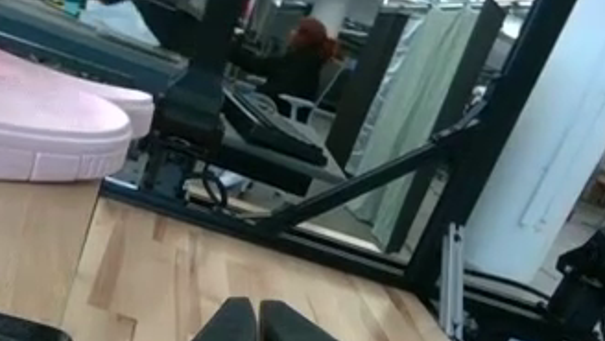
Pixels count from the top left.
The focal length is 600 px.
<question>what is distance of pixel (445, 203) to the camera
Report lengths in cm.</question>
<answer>80.5 cm</answer>
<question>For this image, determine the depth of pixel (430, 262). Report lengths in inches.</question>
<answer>32.4 in</answer>
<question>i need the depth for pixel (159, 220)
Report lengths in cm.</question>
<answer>70.5 cm</answer>
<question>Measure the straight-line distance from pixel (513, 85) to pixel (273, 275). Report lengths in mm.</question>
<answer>361 mm</answer>
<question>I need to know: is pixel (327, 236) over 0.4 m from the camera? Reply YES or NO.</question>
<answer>YES</answer>
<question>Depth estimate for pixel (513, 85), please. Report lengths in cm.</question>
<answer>76.3 cm</answer>
